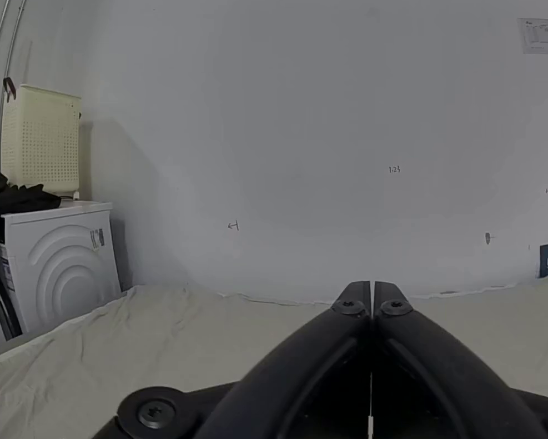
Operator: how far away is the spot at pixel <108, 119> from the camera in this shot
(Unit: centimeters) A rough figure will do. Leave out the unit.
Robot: 149
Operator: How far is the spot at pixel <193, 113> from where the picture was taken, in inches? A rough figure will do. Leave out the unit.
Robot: 51
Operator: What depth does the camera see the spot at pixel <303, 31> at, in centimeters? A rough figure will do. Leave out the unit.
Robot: 108
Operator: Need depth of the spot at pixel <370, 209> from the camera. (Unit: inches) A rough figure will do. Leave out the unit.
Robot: 44
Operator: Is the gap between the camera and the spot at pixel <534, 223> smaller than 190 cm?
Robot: Yes
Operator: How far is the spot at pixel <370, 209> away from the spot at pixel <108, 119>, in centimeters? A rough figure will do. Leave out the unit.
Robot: 135
